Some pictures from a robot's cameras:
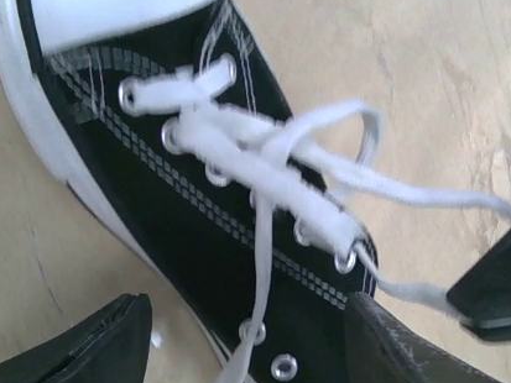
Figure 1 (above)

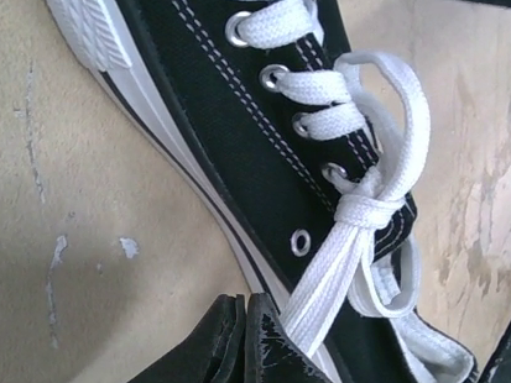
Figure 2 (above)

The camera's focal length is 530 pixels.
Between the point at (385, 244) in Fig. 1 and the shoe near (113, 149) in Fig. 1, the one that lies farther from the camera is the point at (385, 244) in Fig. 1.
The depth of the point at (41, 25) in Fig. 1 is 14.6 centimeters.
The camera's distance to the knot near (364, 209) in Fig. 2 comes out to 14.4 centimeters.
